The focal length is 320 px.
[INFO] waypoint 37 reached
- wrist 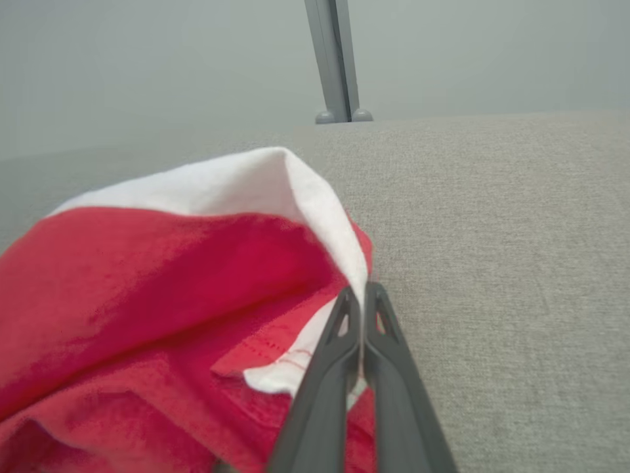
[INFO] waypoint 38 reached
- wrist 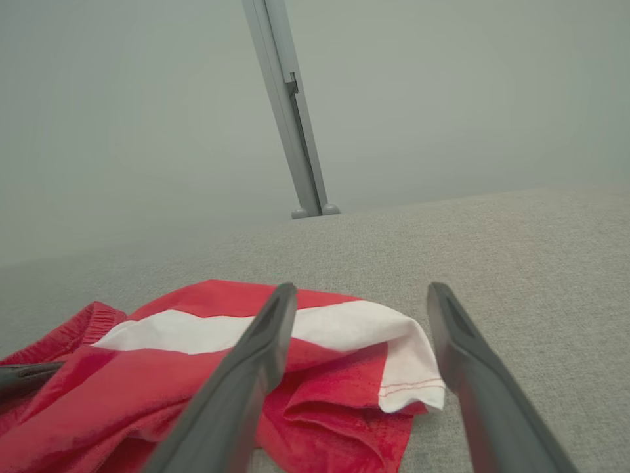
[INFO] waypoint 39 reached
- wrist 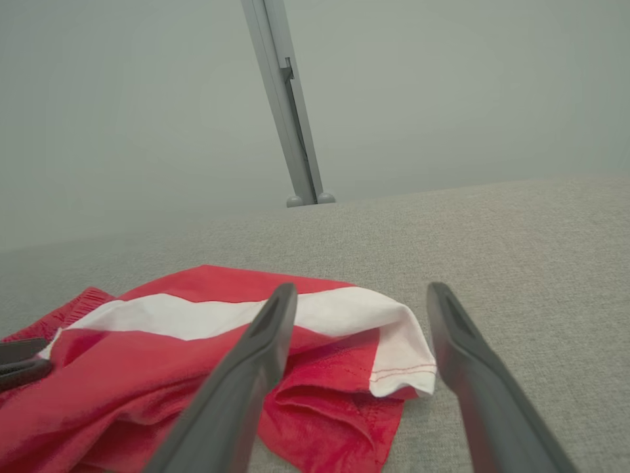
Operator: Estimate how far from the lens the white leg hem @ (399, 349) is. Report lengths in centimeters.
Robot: Looks like 16.8 centimeters.
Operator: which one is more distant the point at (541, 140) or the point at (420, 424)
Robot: The point at (541, 140) is further away.
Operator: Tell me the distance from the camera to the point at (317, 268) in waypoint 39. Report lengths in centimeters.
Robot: 28.2 centimeters.
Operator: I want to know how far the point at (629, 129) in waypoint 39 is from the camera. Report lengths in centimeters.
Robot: It's roughly 57.0 centimeters from the lens.
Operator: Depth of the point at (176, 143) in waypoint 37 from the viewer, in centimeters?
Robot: Roughly 36.0 centimeters.
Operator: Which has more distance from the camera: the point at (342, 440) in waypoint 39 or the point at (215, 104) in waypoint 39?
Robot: Farther: the point at (215, 104) in waypoint 39
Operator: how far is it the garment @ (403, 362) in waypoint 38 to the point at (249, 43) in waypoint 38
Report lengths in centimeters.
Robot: I get 63.0 centimeters.
